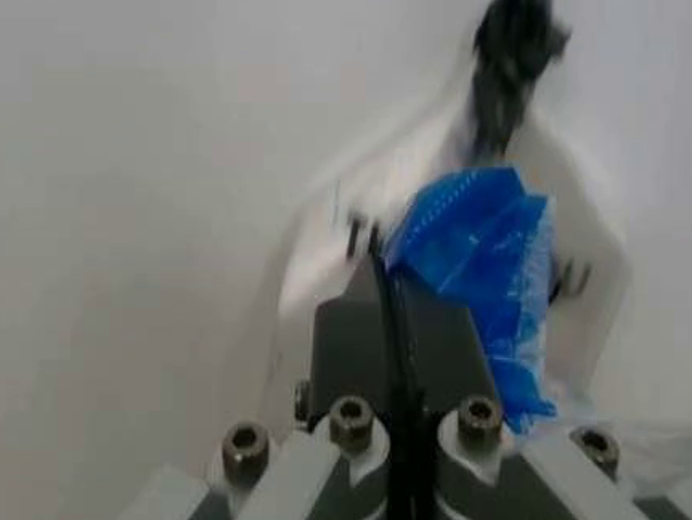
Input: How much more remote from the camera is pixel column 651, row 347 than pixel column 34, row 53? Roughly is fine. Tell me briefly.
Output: Roughly 181 millimeters.
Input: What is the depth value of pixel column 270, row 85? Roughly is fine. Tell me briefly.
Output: 446 millimeters or so.
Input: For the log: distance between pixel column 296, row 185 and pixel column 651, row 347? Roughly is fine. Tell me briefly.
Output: Roughly 425 millimeters.
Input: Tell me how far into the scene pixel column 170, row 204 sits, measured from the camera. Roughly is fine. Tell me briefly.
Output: About 454 millimeters from the camera.
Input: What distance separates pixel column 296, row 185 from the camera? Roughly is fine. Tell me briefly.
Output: 470 millimeters or so.
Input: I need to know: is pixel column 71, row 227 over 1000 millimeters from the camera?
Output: no
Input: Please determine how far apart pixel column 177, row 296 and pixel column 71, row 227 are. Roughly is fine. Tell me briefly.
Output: I'd say 99 millimeters.
